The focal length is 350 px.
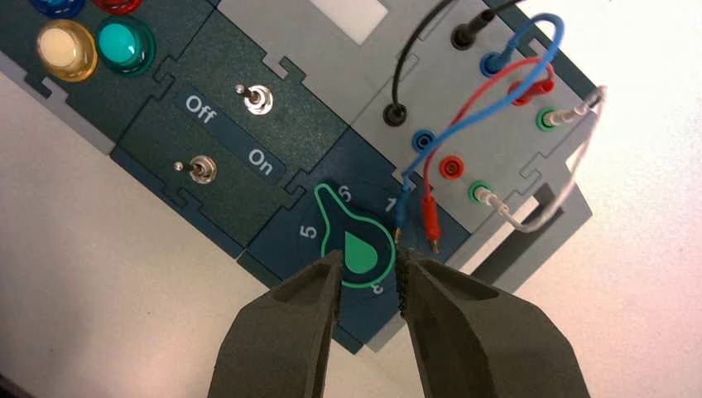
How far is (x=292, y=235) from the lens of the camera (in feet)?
0.71

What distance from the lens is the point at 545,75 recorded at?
196 millimetres

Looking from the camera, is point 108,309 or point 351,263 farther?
point 108,309

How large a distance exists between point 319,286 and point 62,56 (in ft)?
0.66

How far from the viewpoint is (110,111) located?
0.672 ft

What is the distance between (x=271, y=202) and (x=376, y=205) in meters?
0.06

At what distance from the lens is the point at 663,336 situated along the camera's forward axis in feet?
1.03

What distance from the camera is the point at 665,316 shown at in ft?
1.02

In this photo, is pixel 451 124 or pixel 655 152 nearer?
pixel 451 124

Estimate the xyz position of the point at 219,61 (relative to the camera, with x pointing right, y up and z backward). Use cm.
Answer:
(-7.3, 7.7, -19.9)

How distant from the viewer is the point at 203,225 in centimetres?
21.7

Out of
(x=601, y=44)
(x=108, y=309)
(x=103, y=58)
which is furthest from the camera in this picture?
(x=108, y=309)

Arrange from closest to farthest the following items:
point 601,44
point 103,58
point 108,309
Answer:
point 103,58 → point 601,44 → point 108,309

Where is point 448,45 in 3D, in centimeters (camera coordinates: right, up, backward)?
(5.5, 8.4, -19.5)

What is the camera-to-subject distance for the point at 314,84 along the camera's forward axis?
200mm

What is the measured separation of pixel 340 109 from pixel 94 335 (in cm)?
31.8

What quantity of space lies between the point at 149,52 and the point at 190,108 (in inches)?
1.44

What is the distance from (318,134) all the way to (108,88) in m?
0.12

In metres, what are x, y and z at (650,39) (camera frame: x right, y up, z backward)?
(0.232, 0.121, -0.269)

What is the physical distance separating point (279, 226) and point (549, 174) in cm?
16.4

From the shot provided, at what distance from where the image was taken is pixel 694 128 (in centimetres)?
28.0

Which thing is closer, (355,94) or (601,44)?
(355,94)

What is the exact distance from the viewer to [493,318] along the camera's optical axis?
0.08 meters
